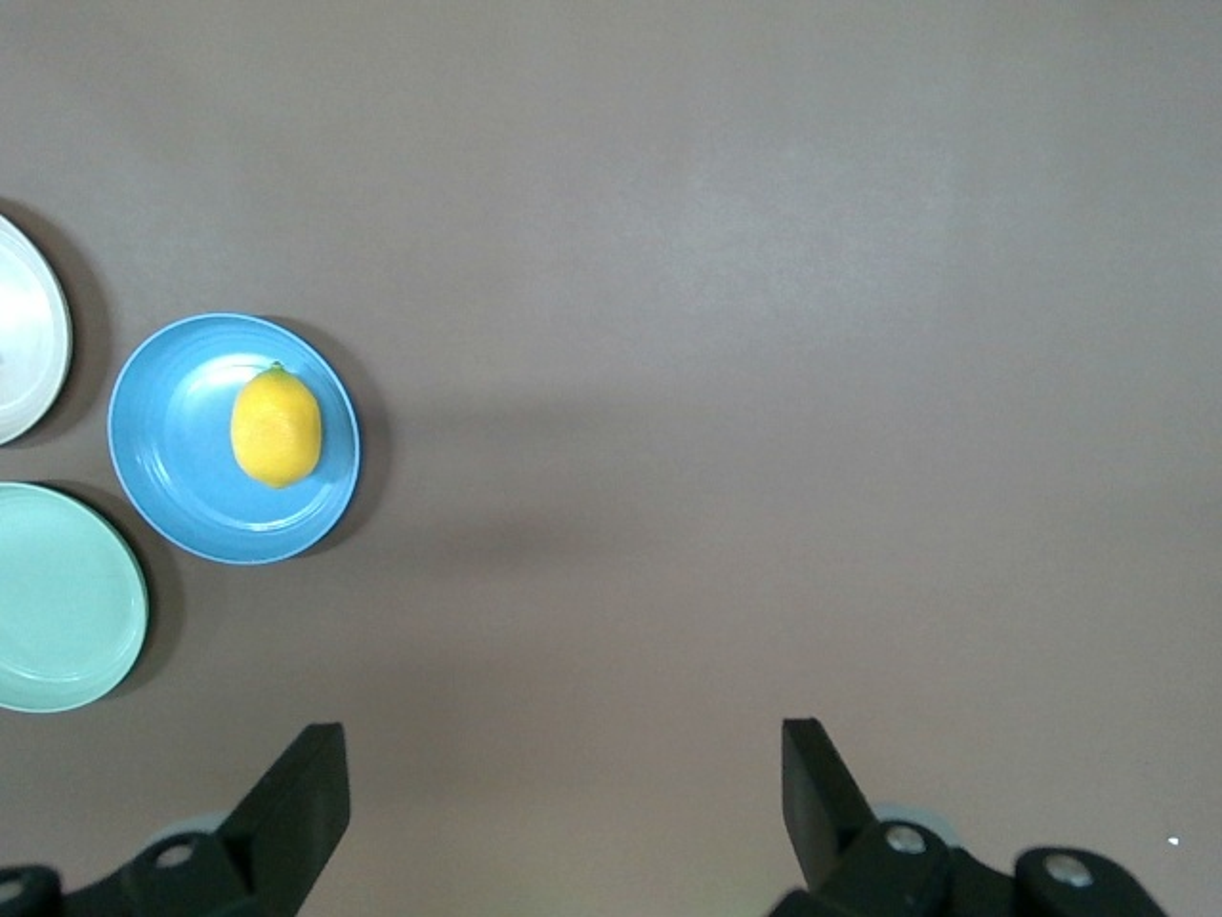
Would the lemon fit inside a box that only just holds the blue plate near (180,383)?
Yes
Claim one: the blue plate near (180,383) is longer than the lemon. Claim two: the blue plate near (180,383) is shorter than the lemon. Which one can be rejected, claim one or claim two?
Claim two
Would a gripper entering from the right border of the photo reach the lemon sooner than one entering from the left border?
No
